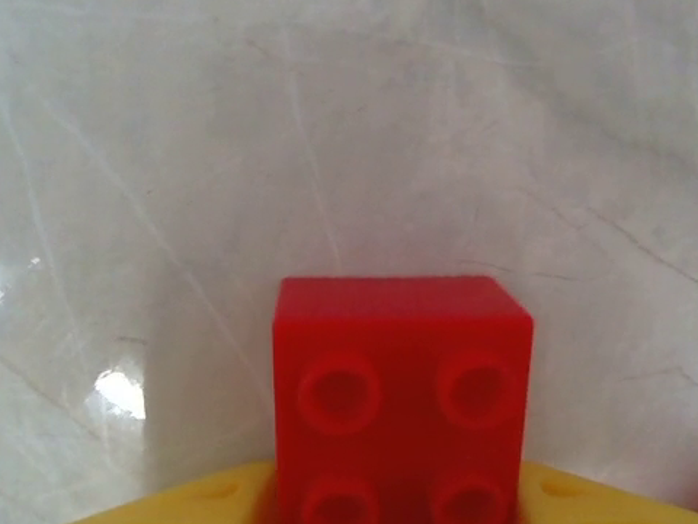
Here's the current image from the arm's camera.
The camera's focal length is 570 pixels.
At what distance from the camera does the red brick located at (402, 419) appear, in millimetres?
71 mm
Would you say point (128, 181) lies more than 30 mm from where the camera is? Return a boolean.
True
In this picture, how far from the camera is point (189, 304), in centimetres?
8.4 cm
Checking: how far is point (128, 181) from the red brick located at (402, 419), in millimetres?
48 mm
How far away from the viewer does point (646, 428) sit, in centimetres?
9.3 cm
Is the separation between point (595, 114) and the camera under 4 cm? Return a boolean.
False
